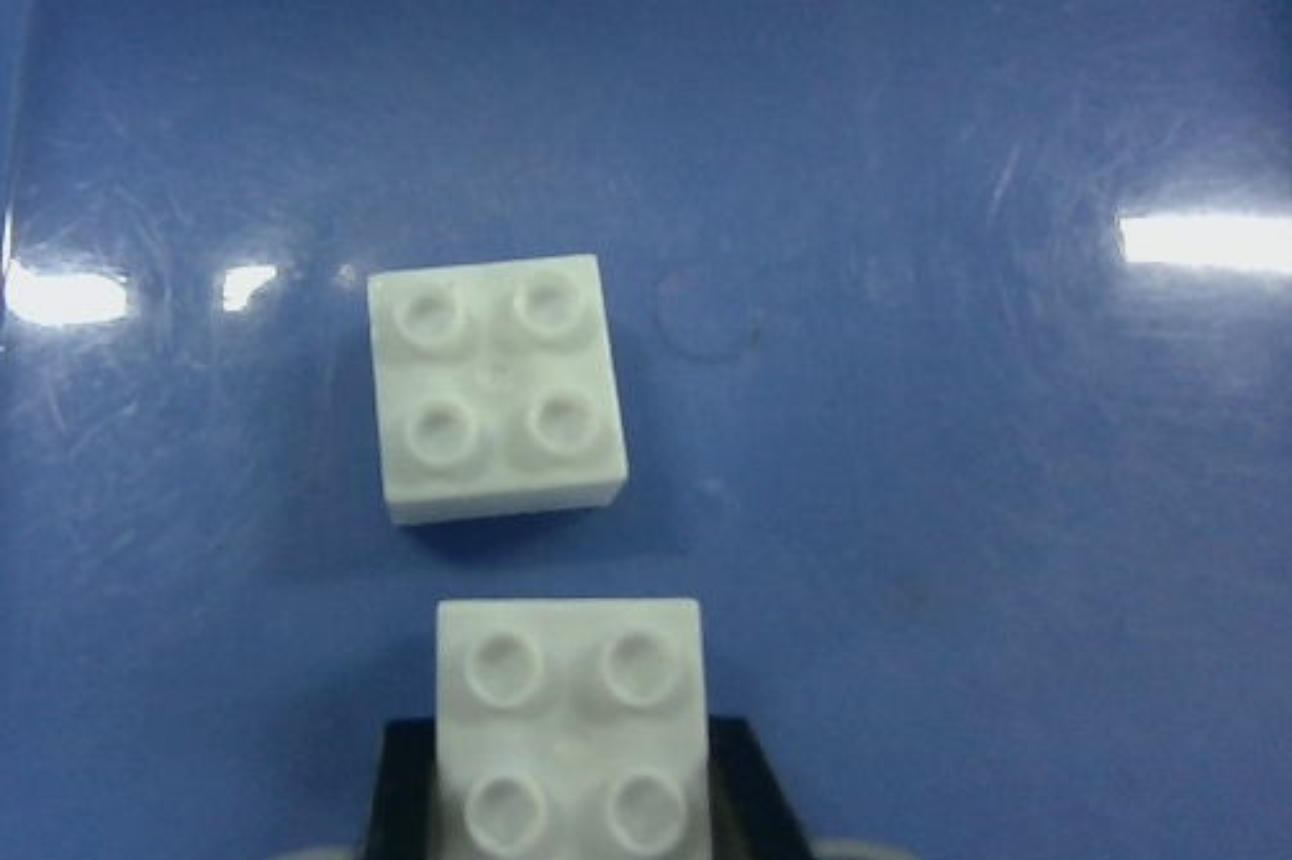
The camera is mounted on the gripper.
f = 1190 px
Prompt: the loose white block seen at column 494, row 388 how wide
In inches, please. Answer in a sentence.
Response: The breadth of the loose white block seen at column 494, row 388 is about 1.2 inches.

Prompt: What's the range from the camera to the held white block seen at column 571, row 738? In inches, please. Answer in a sentence.
Response: From the lens, the held white block seen at column 571, row 738 is about 5.4 inches away.

Prompt: What's the length of the vector from the loose white block seen at column 494, row 388 to the held white block seen at column 571, row 738? In inches, please. Answer in a sentence.
Response: The loose white block seen at column 494, row 388 and the held white block seen at column 571, row 738 sit about 1.8 inches from each other.

